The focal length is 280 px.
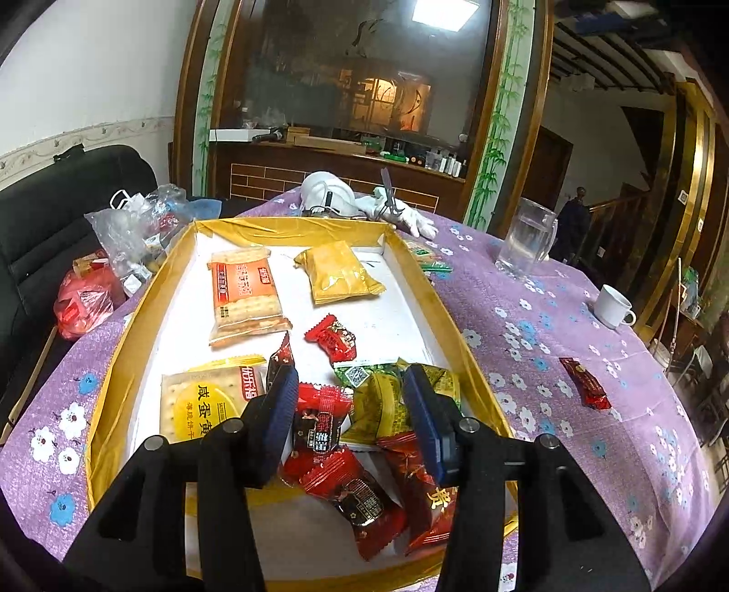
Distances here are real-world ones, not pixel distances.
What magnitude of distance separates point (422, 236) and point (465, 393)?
1.349ft

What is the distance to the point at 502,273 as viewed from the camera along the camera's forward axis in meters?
0.477

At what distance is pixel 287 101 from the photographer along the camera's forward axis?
1.141m

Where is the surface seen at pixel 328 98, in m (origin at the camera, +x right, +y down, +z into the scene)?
(-0.107, -0.975, 1.117)

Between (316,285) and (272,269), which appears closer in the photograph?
(316,285)

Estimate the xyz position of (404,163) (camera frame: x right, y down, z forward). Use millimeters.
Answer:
(236, -588, 1108)

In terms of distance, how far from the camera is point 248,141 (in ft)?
3.467

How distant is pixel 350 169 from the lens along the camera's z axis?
3.608ft

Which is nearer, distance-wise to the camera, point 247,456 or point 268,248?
point 247,456

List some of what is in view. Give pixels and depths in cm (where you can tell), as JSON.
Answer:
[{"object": "red bag", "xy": [84, 296]}, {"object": "glass mug", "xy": [528, 237]}, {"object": "yellow pack", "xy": [339, 273], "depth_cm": 25.7}, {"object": "white cup", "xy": [613, 305]}, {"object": "purple flowered tablecloth", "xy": [546, 346], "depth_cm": 30.1}, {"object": "gold-rimmed white tray", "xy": [403, 303], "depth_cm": 27.1}]

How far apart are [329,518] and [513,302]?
0.397 meters

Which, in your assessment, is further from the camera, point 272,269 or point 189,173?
point 189,173

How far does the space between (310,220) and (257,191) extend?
3.476ft

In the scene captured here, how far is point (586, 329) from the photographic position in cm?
36.4

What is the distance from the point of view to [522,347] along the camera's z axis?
0.289m

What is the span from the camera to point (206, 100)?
1078 mm

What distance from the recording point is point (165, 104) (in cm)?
106.6

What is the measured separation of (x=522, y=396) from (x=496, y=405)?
4.19 inches
